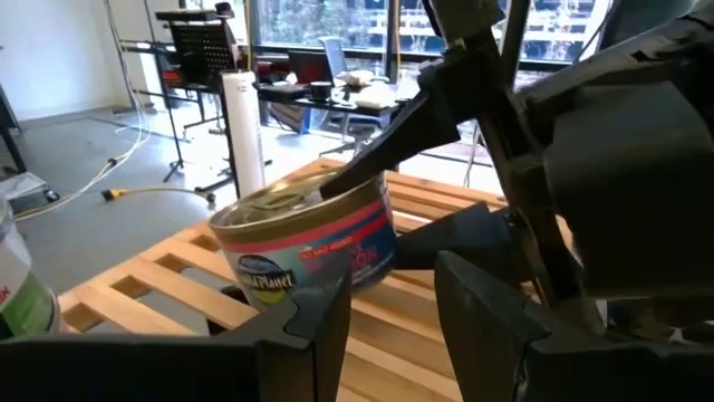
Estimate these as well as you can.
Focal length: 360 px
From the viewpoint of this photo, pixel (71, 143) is 3.41 m away.
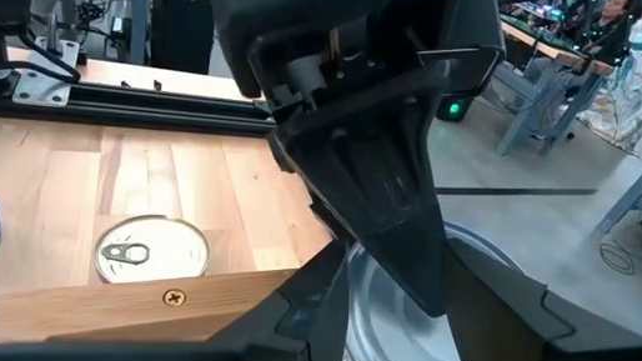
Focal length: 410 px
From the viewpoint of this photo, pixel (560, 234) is 2.45 m away.
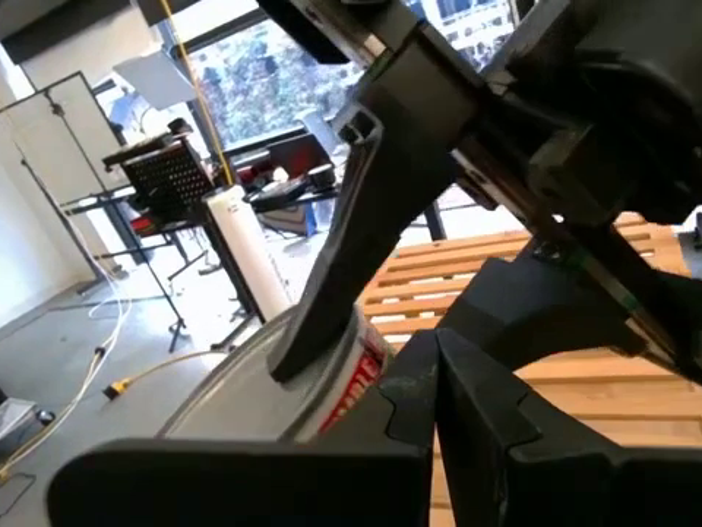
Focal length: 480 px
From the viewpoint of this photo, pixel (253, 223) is 1.87 m away.
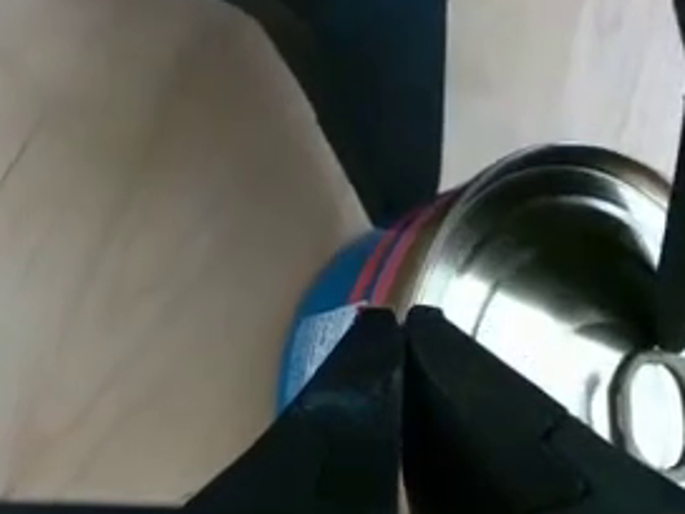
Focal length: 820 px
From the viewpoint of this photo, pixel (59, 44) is 0.16 m away.
